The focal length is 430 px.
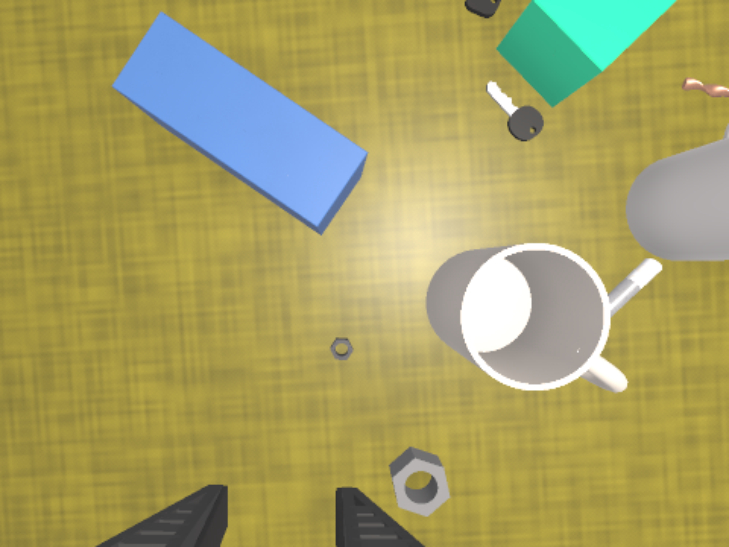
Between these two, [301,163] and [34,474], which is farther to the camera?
[34,474]

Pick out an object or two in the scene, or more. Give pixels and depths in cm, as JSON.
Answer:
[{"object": "battery", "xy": [632, 283], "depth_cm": 27.8}, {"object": "nut", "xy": [340, 356], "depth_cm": 26.9}, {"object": "cube", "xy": [574, 40], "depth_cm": 23.0}, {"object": "mug", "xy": [524, 315], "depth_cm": 28.0}, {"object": "key", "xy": [517, 116], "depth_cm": 27.8}, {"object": "block", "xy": [242, 123], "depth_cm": 20.8}]

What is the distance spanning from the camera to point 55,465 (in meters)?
0.264

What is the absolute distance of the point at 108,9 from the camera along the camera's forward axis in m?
0.261

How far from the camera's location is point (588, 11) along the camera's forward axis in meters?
0.230

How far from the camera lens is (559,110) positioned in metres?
0.283

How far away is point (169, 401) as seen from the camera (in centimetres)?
26.9

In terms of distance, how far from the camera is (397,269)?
0.278m

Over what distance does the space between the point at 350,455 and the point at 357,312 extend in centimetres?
9.3

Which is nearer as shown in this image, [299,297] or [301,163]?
[301,163]

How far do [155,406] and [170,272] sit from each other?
89mm

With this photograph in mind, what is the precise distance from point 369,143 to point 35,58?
0.225 m

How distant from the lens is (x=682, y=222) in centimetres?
24.7

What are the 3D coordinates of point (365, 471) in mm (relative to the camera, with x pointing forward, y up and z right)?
(279, -129, -1)

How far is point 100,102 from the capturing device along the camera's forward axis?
0.859ft

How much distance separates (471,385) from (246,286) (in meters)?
0.159

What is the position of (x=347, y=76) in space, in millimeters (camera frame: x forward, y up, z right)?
(273, 126, -12)
